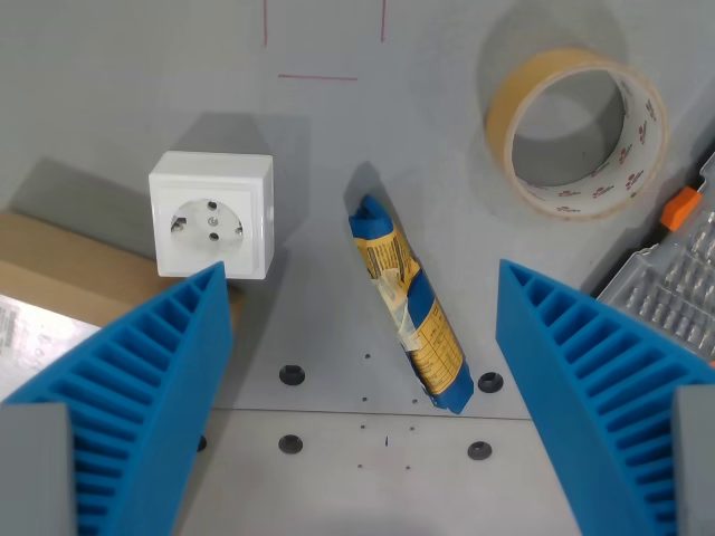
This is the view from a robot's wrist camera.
Could you check if the blue bag at pixel [408, 304] is closer to the camera than 80 centimeters?
a: Yes
b: No
=> a
I want to know how far the socket at pixel [211, 214] is from the camera.
a: 39 centimeters
b: 98 centimeters
c: 156 centimeters
d: 62 centimeters
=> a
Camera distance of the table at pixel [112, 89]?
a: 38 centimeters
b: 72 centimeters
=> a
Measure the table at pixel [112, 89] to the surface at [565, 506], straight line.
a: 67 centimeters
b: 44 centimeters
=> b
